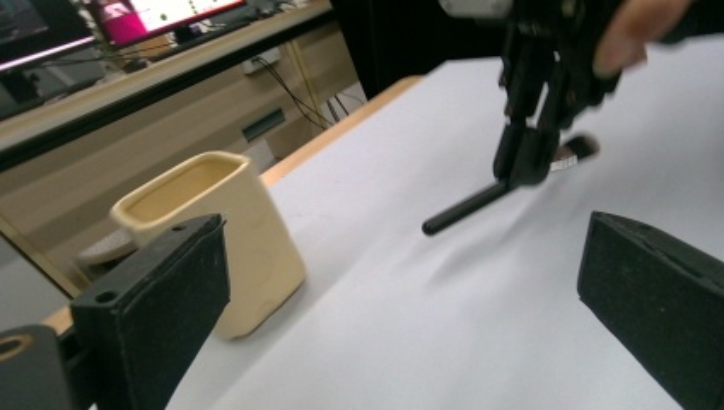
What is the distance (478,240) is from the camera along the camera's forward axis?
0.278m

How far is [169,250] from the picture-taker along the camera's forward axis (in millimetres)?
75

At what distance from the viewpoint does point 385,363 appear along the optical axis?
217mm

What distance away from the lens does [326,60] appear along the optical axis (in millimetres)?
1761

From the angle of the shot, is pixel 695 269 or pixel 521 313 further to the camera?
pixel 521 313

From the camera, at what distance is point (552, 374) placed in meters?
0.184

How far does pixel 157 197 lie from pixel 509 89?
26.2 cm

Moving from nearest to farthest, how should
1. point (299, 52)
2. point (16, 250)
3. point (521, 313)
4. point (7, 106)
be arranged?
point (521, 313), point (16, 250), point (7, 106), point (299, 52)

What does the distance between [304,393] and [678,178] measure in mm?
297

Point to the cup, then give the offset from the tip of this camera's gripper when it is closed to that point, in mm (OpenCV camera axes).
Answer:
(258, 255), offset (-81, 28, 140)

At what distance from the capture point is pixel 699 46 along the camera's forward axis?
1.388 feet

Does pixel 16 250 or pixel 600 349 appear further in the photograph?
pixel 16 250

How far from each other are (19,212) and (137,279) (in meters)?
1.434

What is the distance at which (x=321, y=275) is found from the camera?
0.978 ft

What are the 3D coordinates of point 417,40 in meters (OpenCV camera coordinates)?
(0.237, -0.711, 1.601)

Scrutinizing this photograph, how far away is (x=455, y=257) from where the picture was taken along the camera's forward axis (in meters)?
0.272

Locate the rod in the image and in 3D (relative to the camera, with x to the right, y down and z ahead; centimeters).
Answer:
(465, 207), at (7.0, 0.2, 25.4)

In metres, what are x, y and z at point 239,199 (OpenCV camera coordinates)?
(-0.078, -0.003, 0.234)

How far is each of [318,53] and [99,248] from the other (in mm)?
1368
